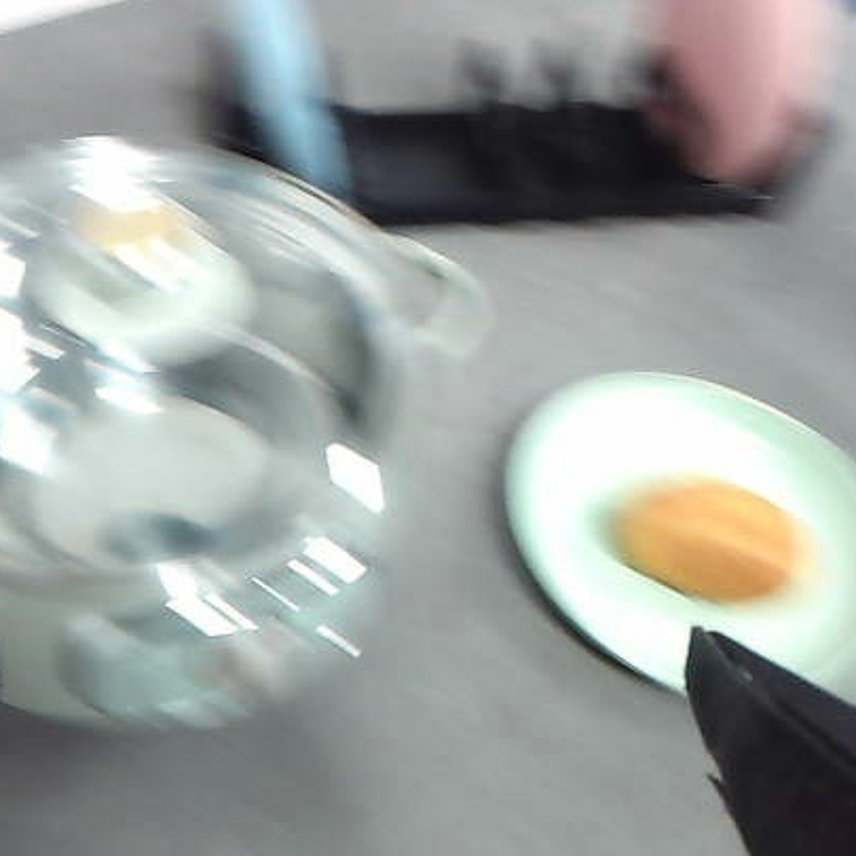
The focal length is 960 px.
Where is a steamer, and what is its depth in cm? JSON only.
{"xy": [108, 423], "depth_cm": 49.4}
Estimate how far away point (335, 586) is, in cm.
37.2
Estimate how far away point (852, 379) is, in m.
0.62
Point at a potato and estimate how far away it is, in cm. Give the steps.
Pixel: (709, 542)
Edge pixels: (685, 594), (734, 484)
Size in the image = √((734 − 685)² + (594 − 484)²) = 120 px
Real size ≈ 6.2 cm
Distance = focal length × real size ÷ size in the image = 960 × 6.2 ÷ 120 = 49.6 cm
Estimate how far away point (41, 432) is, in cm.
47.7
